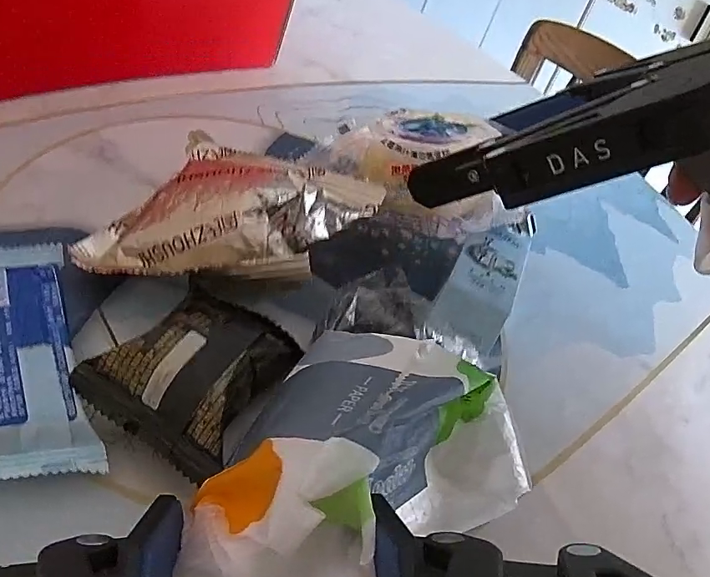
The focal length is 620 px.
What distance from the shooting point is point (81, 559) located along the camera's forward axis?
84 mm

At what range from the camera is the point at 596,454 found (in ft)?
0.88

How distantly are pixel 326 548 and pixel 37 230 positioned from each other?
7.79 inches

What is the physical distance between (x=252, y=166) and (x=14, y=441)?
14.3 centimetres

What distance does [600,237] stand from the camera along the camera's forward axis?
1.393 ft

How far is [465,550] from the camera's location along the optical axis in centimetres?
9.5

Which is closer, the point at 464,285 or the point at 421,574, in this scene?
the point at 421,574

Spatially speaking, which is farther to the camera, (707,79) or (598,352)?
(598,352)

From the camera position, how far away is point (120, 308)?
23.2 centimetres

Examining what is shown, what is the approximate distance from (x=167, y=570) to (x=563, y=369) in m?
0.24

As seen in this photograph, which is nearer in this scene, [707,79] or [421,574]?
[421,574]

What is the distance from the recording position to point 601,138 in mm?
182

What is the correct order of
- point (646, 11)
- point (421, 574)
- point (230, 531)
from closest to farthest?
point (421, 574) → point (230, 531) → point (646, 11)

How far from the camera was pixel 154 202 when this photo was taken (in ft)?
0.80

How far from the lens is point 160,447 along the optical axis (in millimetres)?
179

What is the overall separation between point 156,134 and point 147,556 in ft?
0.91

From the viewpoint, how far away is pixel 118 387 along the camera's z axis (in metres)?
0.18

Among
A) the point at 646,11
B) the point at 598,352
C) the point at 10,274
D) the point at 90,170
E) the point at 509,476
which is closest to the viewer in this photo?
the point at 509,476

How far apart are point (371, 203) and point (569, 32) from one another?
31.12 inches

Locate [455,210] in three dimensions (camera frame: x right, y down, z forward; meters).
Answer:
(0.043, -0.033, 0.260)

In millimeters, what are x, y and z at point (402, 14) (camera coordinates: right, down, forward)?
(60, -307, 654)

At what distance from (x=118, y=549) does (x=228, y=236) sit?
0.14 meters

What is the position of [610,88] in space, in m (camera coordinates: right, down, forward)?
(0.120, -0.094, 0.263)
